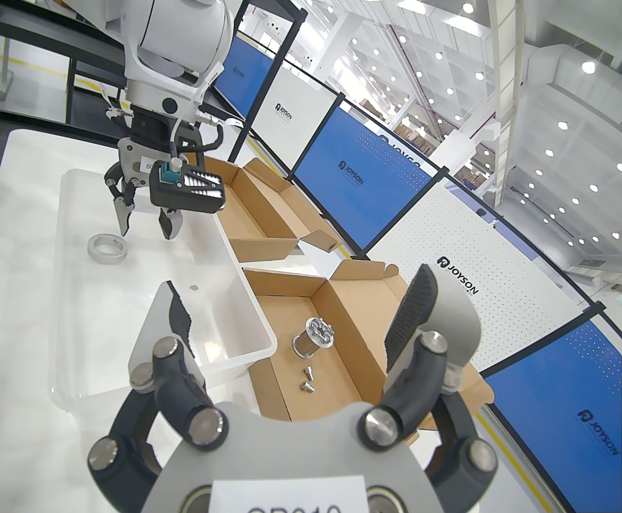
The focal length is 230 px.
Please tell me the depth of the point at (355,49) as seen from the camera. The point at (355,49) sits about 5.19 meters away.
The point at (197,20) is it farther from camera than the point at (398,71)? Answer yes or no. No.
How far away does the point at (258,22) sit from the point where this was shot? 4.33 meters or so.
